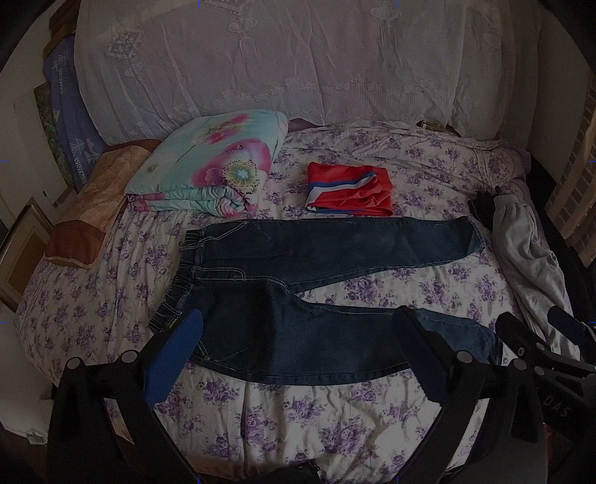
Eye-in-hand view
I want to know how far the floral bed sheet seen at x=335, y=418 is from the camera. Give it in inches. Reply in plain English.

The floral bed sheet seen at x=335, y=418 has a depth from the camera of 10.9 in.

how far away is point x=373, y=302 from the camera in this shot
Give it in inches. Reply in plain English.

From the viewpoint of this photo, point x=373, y=302 is 16.0 in away.

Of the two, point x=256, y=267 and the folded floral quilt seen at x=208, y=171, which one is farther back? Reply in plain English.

Of point x=256, y=267 and the folded floral quilt seen at x=208, y=171, the more remote from the camera is the folded floral quilt seen at x=208, y=171.

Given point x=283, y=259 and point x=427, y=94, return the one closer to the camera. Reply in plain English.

Depth-wise, of point x=283, y=259 and point x=427, y=94, the nearer is point x=283, y=259.

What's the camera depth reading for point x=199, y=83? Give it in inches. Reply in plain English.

The camera sees point x=199, y=83 at a depth of 24.3 in.

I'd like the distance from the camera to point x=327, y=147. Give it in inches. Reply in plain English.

Along the camera's viewing axis, point x=327, y=147 is 28.1 in out.

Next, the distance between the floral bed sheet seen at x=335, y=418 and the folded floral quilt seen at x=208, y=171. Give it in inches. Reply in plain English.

The straight-line distance between the floral bed sheet seen at x=335, y=418 and the folded floral quilt seen at x=208, y=171 is 22.3 in.

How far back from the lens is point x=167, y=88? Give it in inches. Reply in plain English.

The camera sees point x=167, y=88 at a depth of 23.9 in.

